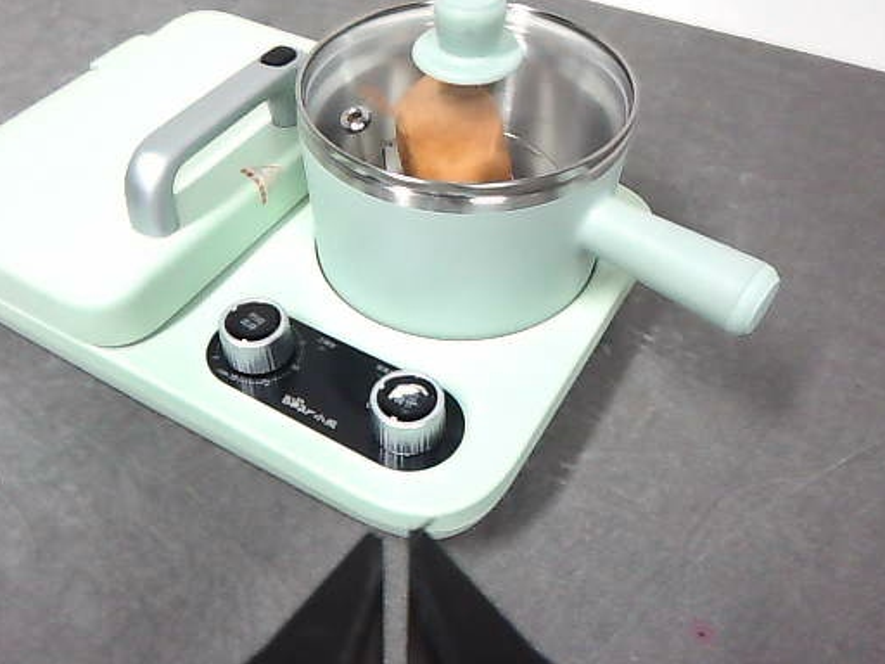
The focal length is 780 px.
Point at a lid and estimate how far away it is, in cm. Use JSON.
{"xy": [569, 95], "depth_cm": 38.3}
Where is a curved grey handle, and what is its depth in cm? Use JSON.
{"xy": [261, 80], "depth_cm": 40.4}
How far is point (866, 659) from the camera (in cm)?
33.5
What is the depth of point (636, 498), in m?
0.387
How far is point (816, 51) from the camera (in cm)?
65.1
